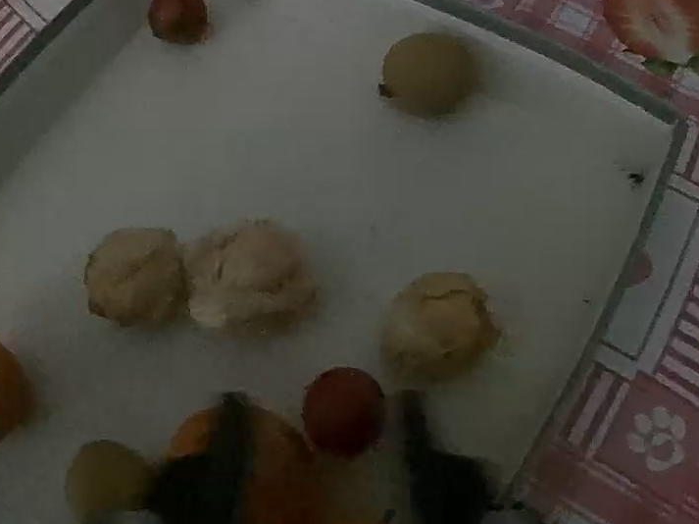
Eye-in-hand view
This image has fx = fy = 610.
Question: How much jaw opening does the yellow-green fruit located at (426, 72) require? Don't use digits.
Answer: Thirty millimetres

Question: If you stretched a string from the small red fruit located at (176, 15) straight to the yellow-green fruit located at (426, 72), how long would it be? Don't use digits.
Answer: Ninety-nine millimetres

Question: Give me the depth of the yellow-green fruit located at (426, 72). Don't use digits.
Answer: One hundred eighty-one millimetres

